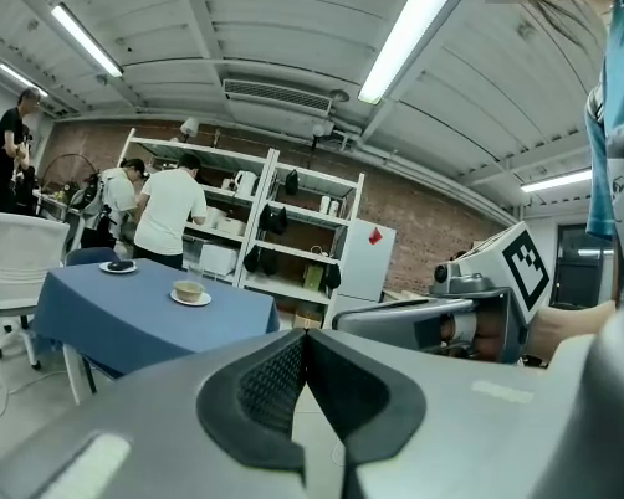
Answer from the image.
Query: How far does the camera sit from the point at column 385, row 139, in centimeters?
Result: The point at column 385, row 139 sits about 235.0 cm away.
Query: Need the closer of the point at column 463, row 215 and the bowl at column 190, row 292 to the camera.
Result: It looks like the bowl at column 190, row 292 is nearer.
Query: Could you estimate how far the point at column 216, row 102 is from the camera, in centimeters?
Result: About 210.8 cm from the camera.
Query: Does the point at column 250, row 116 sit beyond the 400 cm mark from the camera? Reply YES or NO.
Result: NO
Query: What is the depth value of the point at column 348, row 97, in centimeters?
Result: 134.8 cm or so.
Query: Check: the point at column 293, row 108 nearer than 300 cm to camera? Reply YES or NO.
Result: YES
